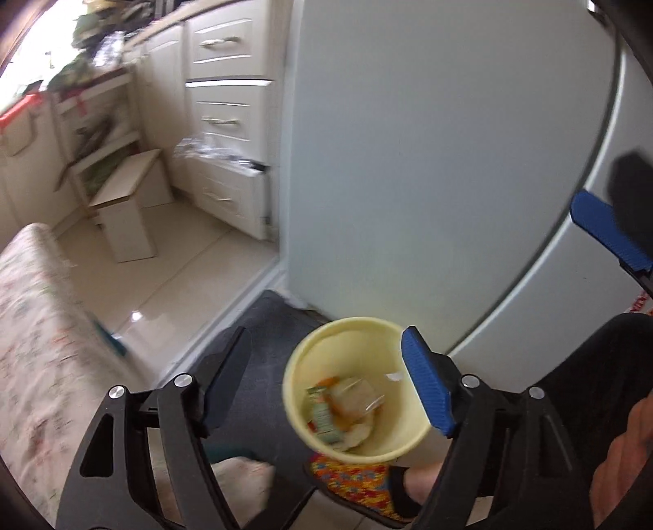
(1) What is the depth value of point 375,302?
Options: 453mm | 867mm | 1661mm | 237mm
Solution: 453mm
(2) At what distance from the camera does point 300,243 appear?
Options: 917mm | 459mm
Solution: 459mm
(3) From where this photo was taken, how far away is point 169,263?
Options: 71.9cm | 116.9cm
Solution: 71.9cm
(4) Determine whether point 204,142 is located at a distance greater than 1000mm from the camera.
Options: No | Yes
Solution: No
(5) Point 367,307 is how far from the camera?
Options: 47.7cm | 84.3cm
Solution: 47.7cm
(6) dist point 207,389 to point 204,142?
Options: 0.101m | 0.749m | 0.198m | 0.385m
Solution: 0.749m
